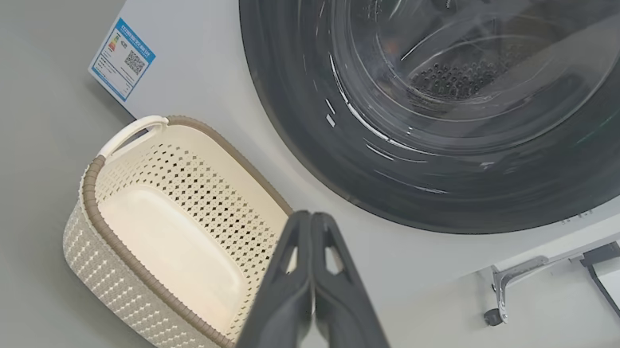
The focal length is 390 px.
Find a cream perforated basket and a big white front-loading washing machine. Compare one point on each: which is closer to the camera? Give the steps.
Cream perforated basket: pixel (179, 215), depth: about 52.2 cm
Big white front-loading washing machine: pixel (455, 40), depth: about 37.3 cm
Depths: 37.3 < 52.2
Answer: big white front-loading washing machine
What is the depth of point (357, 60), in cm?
40.1
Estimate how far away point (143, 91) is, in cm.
49.8
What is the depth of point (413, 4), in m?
0.363
